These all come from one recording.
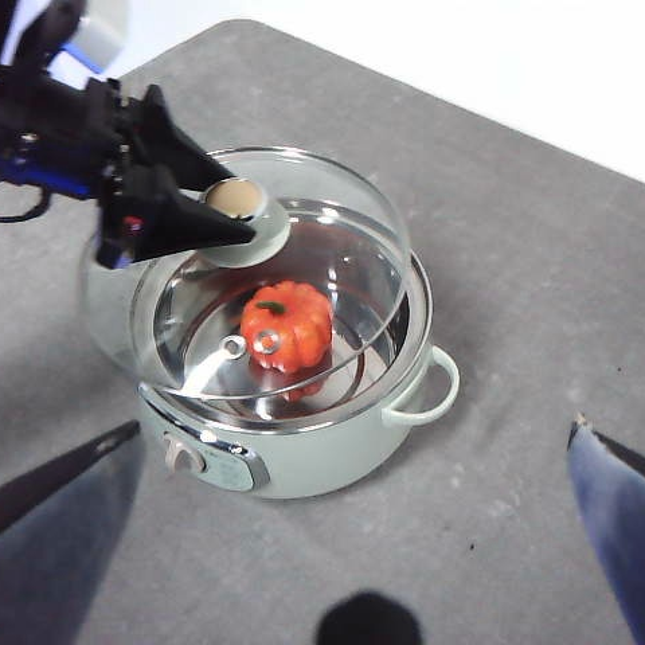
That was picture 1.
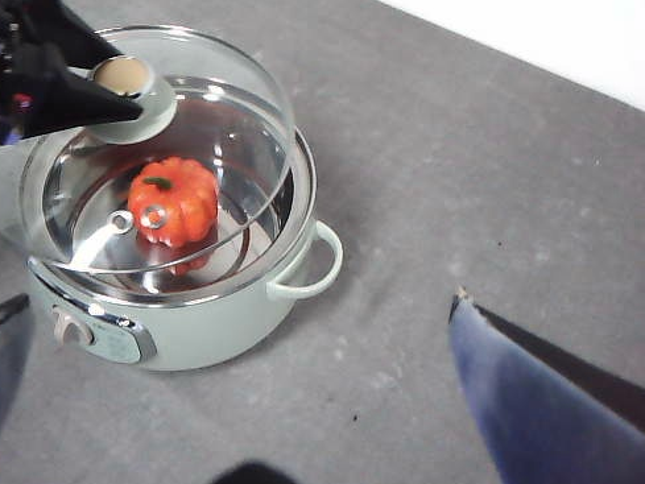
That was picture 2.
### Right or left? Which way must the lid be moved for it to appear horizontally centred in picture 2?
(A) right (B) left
A

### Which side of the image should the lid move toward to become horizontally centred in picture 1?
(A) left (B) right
B

